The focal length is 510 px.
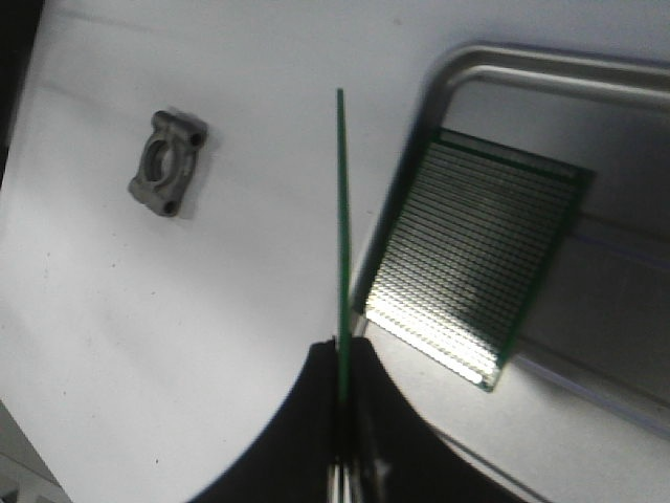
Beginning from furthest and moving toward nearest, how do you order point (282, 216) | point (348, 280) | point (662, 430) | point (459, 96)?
1. point (282, 216)
2. point (459, 96)
3. point (662, 430)
4. point (348, 280)

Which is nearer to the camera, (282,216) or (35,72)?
(282,216)

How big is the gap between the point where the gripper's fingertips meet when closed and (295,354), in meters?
0.122

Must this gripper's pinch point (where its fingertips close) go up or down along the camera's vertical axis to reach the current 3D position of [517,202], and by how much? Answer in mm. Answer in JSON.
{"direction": "up", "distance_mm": 44}

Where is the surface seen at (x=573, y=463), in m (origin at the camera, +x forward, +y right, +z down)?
(0.159, 0.074, 0.069)

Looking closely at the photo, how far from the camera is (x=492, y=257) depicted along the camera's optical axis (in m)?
0.180

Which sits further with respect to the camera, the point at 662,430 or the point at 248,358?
the point at 248,358

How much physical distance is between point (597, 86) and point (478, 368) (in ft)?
0.327

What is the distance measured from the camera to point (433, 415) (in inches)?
7.42

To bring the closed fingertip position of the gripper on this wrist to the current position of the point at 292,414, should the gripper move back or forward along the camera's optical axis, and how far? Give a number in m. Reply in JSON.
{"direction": "back", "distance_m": 0.034}

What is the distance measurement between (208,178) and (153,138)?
46 mm

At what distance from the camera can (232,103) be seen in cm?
27.5

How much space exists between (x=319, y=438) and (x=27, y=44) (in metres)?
0.478

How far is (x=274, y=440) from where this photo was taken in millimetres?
76

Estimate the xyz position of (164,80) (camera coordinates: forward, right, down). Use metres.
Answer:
(0.315, -0.101, -0.097)

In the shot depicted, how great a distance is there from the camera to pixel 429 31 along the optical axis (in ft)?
0.680

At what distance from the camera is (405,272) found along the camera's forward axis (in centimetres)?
20.0

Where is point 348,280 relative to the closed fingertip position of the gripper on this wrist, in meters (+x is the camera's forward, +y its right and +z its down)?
(0.004, 0.001, -0.022)

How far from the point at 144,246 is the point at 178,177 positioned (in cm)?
5.7

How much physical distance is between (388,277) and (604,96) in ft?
0.314

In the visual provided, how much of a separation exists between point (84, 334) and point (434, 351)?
0.262m

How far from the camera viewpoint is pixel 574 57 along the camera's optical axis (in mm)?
164

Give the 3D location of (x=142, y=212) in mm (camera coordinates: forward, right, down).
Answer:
(319, -116, -17)

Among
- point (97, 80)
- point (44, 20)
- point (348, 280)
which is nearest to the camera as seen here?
point (348, 280)

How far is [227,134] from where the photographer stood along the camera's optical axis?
0.275m

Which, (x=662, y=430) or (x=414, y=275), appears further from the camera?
(x=414, y=275)

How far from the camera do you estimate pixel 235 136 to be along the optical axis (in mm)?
272
